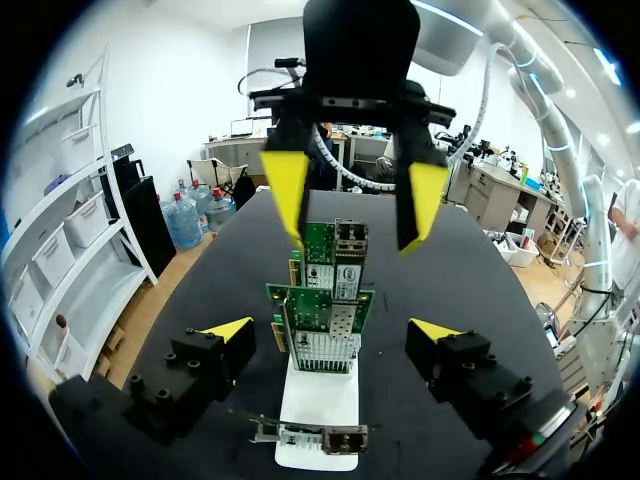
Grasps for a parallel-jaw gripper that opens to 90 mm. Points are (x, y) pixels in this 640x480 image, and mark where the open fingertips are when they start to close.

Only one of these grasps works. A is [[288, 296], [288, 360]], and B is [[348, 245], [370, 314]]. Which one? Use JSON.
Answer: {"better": "B", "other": "blocked"}

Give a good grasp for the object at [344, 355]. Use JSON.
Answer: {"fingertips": [[318, 271], [372, 279]]}

